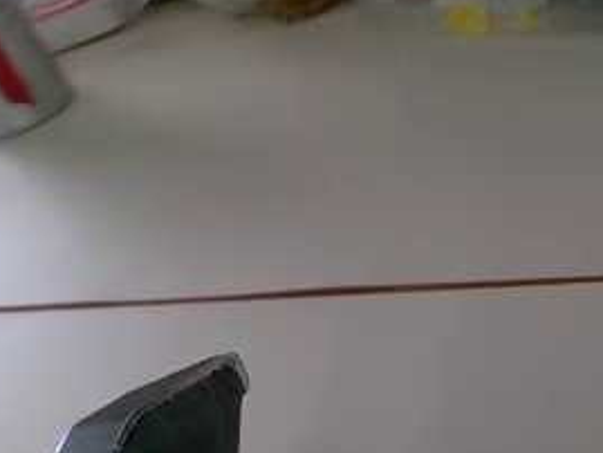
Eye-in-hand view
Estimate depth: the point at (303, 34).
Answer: Around 38.1 cm.
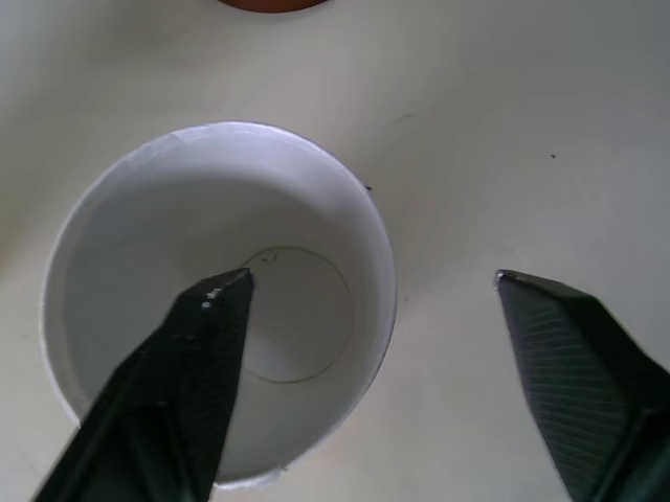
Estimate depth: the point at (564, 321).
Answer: Around 7.2 cm.
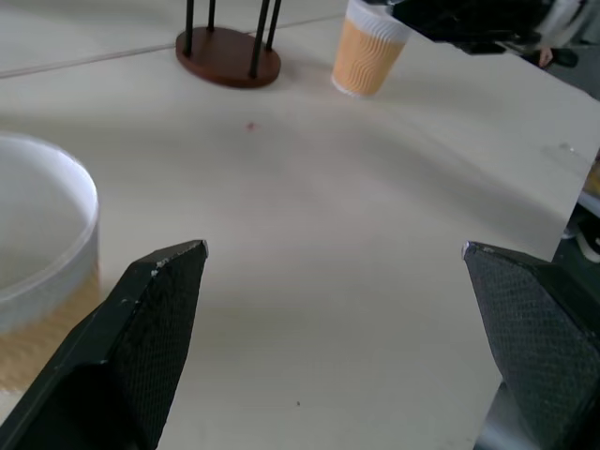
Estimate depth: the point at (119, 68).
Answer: Around 32.0 cm.
